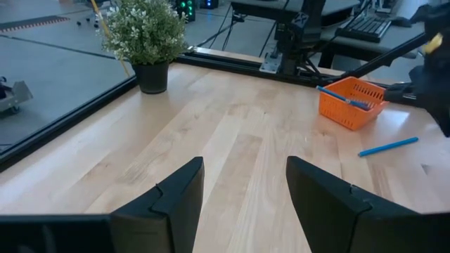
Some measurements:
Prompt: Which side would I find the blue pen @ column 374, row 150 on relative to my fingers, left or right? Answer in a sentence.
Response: The blue pen @ column 374, row 150 is positioned to the gripper's right.

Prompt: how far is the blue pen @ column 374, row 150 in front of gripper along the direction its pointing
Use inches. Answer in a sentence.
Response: The remaining forward travel before the fingers are even with the blue pen @ column 374, row 150 is 11 inches.

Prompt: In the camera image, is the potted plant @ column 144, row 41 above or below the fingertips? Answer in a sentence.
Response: In the camera image, the potted plant @ column 144, row 41 is above the fingertips.

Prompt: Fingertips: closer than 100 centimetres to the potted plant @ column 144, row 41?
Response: yes

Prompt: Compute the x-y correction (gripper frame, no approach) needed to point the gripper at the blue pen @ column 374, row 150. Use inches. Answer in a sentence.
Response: Aligning the claw with the blue pen @ column 374, row 150 in the tool frame takes 10 inches to the right and 5 inches down.

